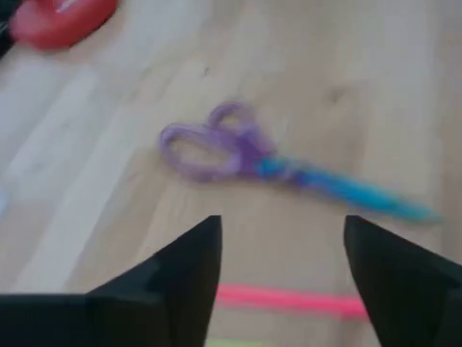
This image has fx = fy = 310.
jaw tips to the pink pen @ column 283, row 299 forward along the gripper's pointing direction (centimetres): 4.7
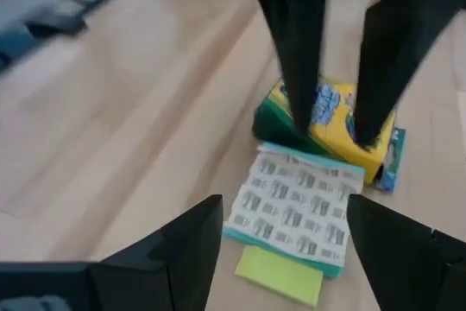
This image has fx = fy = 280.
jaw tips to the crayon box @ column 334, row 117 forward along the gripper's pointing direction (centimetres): 10.8
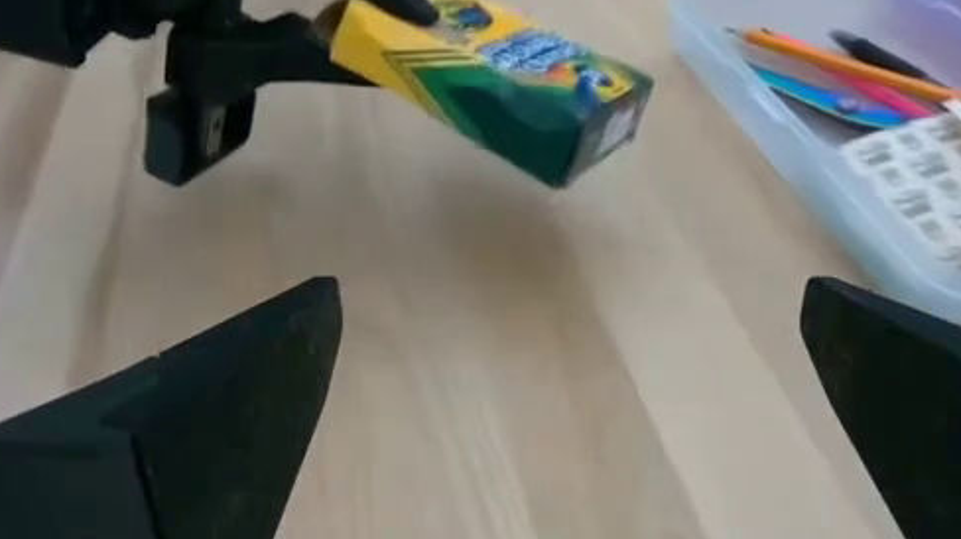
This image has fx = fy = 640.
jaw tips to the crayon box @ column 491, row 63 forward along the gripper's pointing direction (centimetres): 11.7
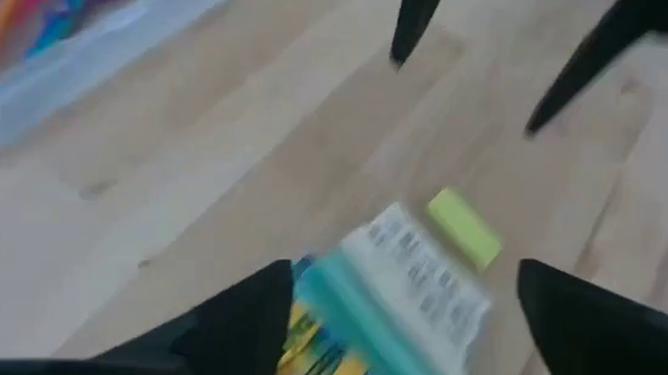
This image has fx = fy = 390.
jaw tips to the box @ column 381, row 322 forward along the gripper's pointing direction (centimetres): 4.0
